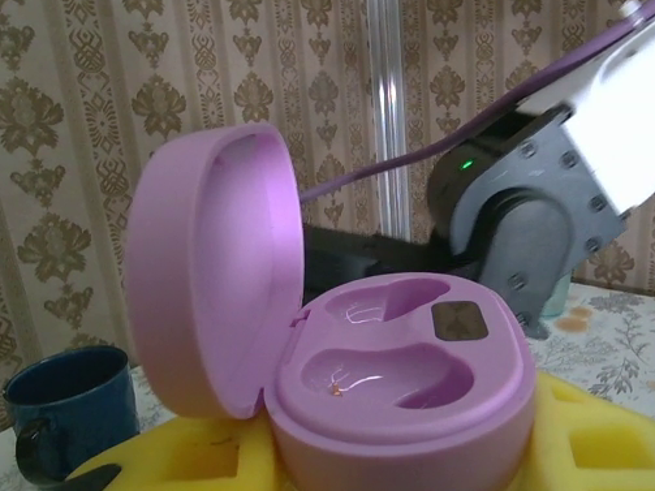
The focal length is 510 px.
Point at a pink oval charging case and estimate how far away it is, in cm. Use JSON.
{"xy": [395, 386], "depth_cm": 7.6}
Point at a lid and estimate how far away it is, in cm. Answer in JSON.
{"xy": [215, 227], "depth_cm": 8.0}
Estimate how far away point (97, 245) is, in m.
0.559
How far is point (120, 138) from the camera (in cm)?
56.9
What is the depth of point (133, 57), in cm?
57.0
